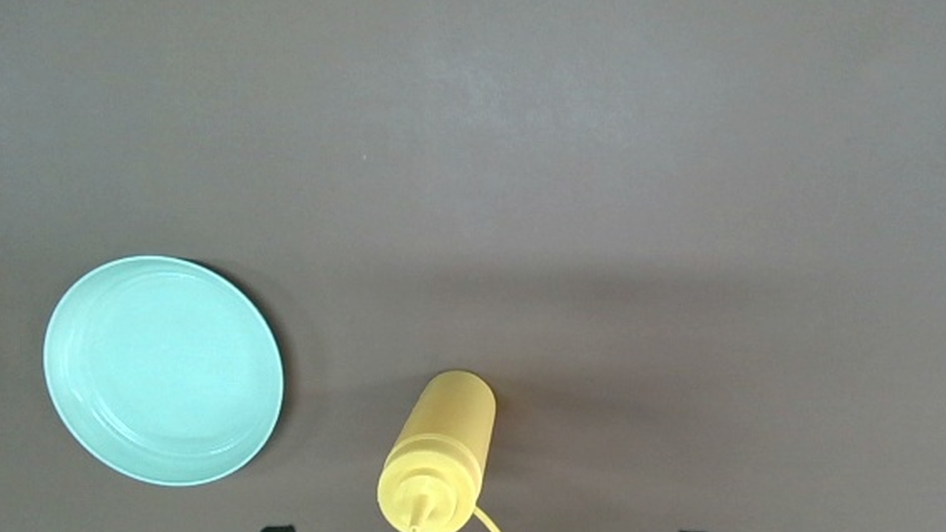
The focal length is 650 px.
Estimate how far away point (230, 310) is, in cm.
53.4
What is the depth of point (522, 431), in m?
0.562
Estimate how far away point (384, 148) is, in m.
0.514
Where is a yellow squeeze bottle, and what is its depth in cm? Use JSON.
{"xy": [429, 482], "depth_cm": 39.0}
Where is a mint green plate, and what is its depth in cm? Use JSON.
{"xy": [163, 374], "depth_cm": 54.9}
